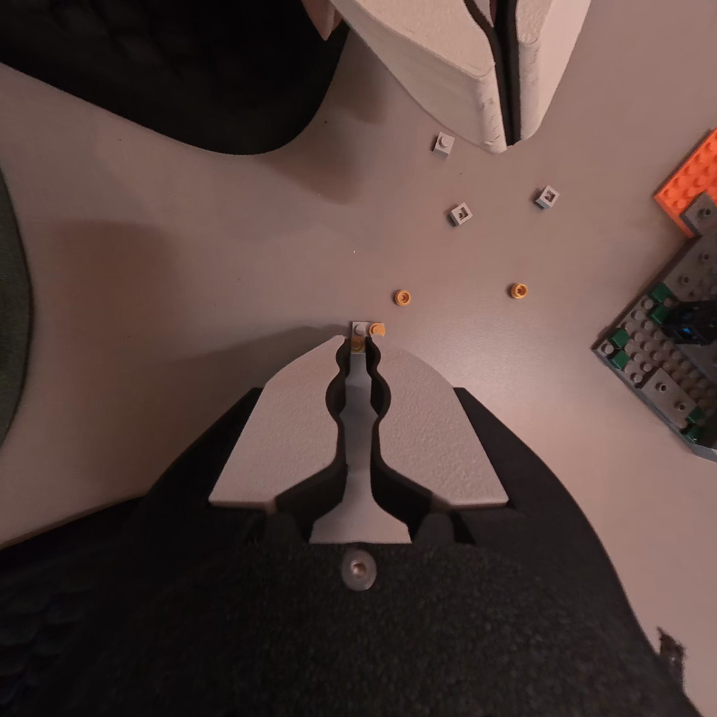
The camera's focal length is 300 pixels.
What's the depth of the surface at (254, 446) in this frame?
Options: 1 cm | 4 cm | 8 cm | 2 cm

8 cm

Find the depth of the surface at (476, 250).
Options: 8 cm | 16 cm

16 cm

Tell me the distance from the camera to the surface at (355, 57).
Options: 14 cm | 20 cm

14 cm

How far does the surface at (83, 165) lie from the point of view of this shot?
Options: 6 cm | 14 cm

14 cm

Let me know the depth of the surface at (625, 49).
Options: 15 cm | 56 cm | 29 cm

15 cm

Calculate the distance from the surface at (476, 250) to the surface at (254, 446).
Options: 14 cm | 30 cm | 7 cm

14 cm

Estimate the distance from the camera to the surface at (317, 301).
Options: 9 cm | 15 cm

15 cm

